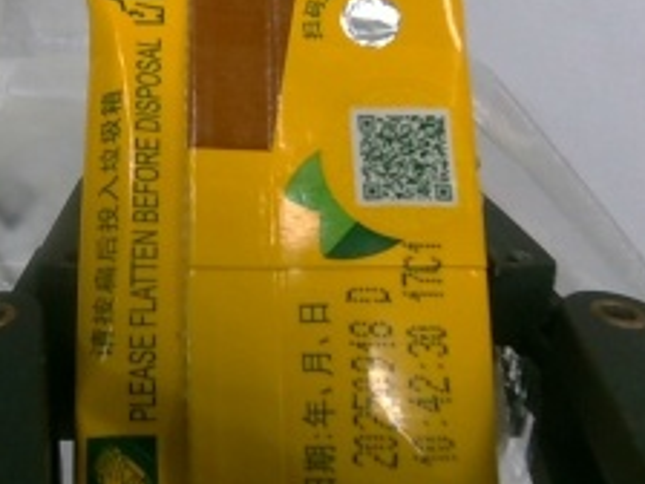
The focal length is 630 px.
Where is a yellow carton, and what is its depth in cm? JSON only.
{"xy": [286, 341], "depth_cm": 7.0}
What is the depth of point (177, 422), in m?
0.070
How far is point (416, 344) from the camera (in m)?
0.069
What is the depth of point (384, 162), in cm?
7.4
